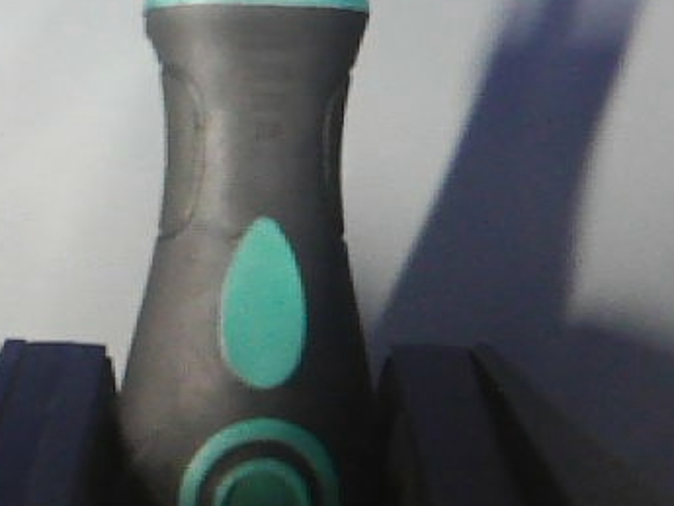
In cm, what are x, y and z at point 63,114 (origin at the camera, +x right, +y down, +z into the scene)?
(-6.4, -3.2, 22.1)

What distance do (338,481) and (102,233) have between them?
4.63 inches

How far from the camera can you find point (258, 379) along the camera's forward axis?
0.09 metres

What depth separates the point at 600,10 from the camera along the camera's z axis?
0.587 ft

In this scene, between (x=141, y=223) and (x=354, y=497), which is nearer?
(x=354, y=497)

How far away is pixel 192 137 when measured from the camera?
96mm

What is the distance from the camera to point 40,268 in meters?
0.20

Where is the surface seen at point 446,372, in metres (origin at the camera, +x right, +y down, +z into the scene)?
(0.012, 0.013, 0.108)

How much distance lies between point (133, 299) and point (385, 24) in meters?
0.08

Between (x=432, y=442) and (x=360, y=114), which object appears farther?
(x=360, y=114)

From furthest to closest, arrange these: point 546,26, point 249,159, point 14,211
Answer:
point 14,211 → point 546,26 → point 249,159

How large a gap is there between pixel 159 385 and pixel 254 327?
11 millimetres

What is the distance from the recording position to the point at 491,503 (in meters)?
0.09

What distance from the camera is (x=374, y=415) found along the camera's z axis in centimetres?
10.5

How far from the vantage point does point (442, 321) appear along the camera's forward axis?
16.5cm

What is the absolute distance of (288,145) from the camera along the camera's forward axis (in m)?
0.10

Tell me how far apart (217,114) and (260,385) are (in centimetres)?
2.7

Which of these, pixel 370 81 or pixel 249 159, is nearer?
pixel 249 159

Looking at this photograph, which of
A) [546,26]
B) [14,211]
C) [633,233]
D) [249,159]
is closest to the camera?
[249,159]

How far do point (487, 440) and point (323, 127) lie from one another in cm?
3.4

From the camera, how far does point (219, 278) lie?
0.311 ft

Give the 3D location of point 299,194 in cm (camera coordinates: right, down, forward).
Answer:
(-0.4, -0.6, 9.6)
